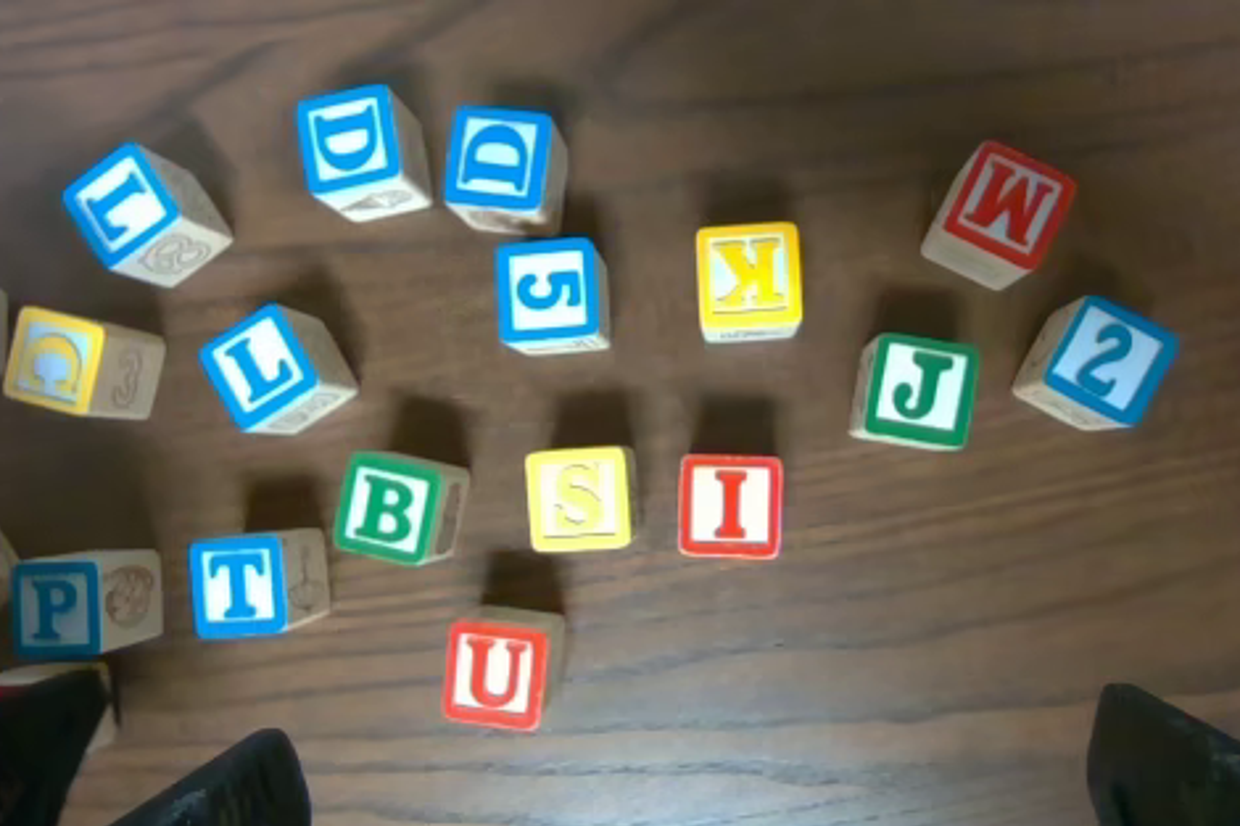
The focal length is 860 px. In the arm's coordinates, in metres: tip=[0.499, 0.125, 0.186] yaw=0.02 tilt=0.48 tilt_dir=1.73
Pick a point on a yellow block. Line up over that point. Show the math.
Yellow block: pixel (581, 478)
Going straight down, the gripper lands at: (716, 604)
Offset right in the image ≈ -0.039 m
Offset up in the image ≈ 0.040 m
Image right, in the arm's axes = (cos(yaw), sin(yaw)) = (cos(0.02), sin(0.02)) = (1.000, 0.020)
Image up, in the arm's axes = (-sin(yaw), cos(yaw)) = (-0.020, 1.000)
Move = offset right * image right + offset up * image up = -0.039 * (1.000, 0.020) + 0.040 * (-0.020, 1.000) = (-0.040, 0.039) m
Target = tip + move = (0.499, 0.125) + (-0.040, 0.039) = (0.459, 0.164) m
Length of the move = sqrt((-0.040)^2 + 0.039^2) = 0.056 m
Lined up before the move (within 0.02 m)? 0.056 >= 0.02, so no
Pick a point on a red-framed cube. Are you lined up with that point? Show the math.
Red-framed cube: pixel (726, 484)
Going straight down, the gripper lands at: (716, 604)
Offset right in the image ≈ 0.004 m
Offset up in the image ≈ 0.039 m
Image right, in the arm's axes = (cos(yaw), sin(yaw)) = (cos(0.02), sin(0.02)) = (1.000, 0.020)
Image up, in the arm's axes = (-sin(yaw), cos(yaw)) = (-0.020, 1.000)
Move = offset right * image right + offset up * image up = 0.004 * (1.000, 0.020) + 0.039 * (-0.020, 1.000) = (0.003, 0.039) m
Target = tip + move = (0.499, 0.125) + (0.003, 0.039) = (0.502, 0.164) m
Length of the move = sqrt(0.003^2 + 0.039^2) = 0.039 m
Lined up (within 0.02 m)? 0.039 >= 0.02, so no
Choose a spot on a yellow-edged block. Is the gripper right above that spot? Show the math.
Yellow-edged block: pixel (745, 252)
Going straight down, the gripper lands at: (716, 604)
Offset right in the image ≈ 0.009 m
Offset up in the image ≈ 0.107 m
Image right, in the arm's axes = (cos(yaw), sin(yaw)) = (cos(0.02), sin(0.02)) = (1.000, 0.020)
Image up, in the arm's axes = (-sin(yaw), cos(yaw)) = (-0.020, 1.000)
Move = offset right * image right + offset up * image up = 0.009 * (1.000, 0.020) + 0.107 * (-0.020, 1.000) = (0.007, 0.107) m
Target = tip + move = (0.499, 0.125) + (0.007, 0.107) = (0.506, 0.232) m
Length of the move = sqrt(0.007^2 + 0.107^2) = 0.107 m
Lined up (within 0.02 m)? 0.107 >= 0.02, so no
